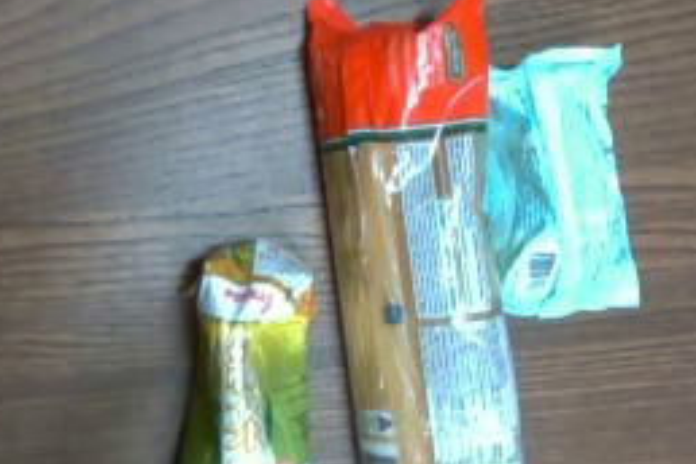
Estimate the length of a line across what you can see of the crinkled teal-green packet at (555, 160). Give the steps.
Physical size ~ 12.2 cm
Edges: (546, 51), (568, 315)
Apparent size = sqrt((568 - 546)**2 + (315 - 51)**2) = 265 px
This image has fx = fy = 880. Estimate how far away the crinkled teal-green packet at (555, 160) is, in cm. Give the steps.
Distance = focal length * physical size / apparent size = 880 * 12.2 / 265 = 40.5 cm
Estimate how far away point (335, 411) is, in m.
0.41
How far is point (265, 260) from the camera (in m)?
0.38
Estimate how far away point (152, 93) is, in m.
0.40
